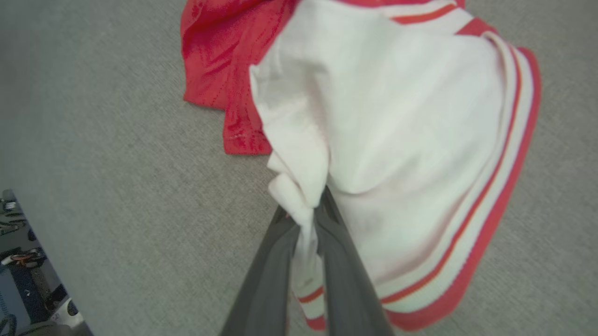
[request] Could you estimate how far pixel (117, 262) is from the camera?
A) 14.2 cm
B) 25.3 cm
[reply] A) 14.2 cm
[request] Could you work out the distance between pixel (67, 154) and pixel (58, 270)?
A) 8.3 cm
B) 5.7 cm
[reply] A) 8.3 cm
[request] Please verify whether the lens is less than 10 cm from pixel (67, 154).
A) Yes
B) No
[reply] B) No
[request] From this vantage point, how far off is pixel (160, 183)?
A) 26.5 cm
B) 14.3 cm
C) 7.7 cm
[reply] B) 14.3 cm
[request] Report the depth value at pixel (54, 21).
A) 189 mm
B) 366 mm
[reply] A) 189 mm
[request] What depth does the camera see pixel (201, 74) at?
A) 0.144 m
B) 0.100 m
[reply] A) 0.144 m
